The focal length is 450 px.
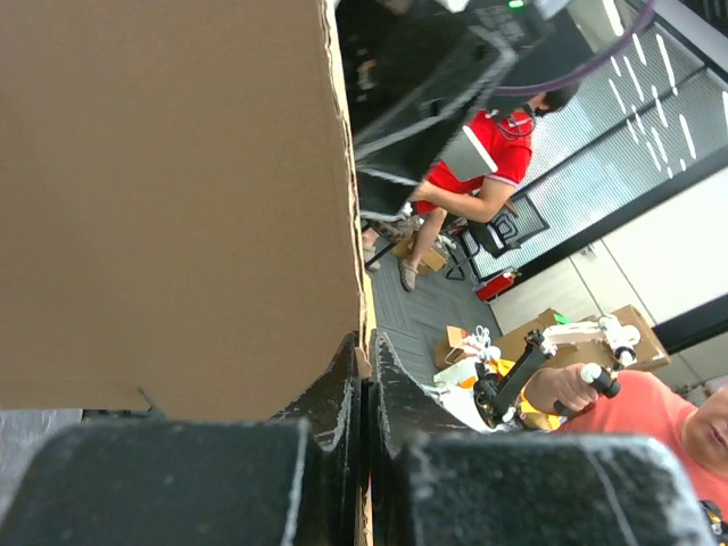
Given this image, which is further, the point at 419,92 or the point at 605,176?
the point at 605,176

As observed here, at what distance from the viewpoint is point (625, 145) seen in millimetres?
3559

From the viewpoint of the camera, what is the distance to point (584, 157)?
3.760 metres

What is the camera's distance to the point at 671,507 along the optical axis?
3.0cm

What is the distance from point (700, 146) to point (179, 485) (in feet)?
13.409

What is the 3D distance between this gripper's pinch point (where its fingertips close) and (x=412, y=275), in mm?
2973

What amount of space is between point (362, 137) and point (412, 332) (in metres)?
2.660

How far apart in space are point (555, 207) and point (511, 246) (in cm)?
57.1

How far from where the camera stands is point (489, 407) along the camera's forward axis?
1046mm

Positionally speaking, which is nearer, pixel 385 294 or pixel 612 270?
pixel 385 294

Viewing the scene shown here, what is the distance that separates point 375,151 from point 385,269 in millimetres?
2802

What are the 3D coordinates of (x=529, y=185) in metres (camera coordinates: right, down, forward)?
(1.431, -0.798, 4.003)

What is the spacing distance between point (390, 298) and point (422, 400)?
9.111ft

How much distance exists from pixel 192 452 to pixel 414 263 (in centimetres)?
309.4

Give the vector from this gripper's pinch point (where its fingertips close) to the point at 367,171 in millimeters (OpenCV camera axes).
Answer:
(0, -68, 64)

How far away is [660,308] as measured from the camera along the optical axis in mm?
3170

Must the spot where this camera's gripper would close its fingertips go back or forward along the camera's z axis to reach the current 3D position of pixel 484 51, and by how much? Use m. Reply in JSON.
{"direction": "forward", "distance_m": 0.058}

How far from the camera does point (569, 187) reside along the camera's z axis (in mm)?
3793

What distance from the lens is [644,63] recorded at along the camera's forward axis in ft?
11.631

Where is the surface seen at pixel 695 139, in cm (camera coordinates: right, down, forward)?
(237.6, -98.9, 322.2)

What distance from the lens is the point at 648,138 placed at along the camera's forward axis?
344.4 centimetres

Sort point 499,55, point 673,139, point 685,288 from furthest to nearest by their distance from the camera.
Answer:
1. point 673,139
2. point 685,288
3. point 499,55

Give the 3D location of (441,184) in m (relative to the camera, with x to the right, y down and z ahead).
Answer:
(0.259, -0.326, 1.619)

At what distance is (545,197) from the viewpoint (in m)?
3.899

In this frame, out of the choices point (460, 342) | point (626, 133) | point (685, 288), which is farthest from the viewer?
point (626, 133)

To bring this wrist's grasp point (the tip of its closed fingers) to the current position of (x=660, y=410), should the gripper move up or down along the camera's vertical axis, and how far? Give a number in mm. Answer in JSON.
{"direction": "down", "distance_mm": 275}

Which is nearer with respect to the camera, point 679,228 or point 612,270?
point 679,228
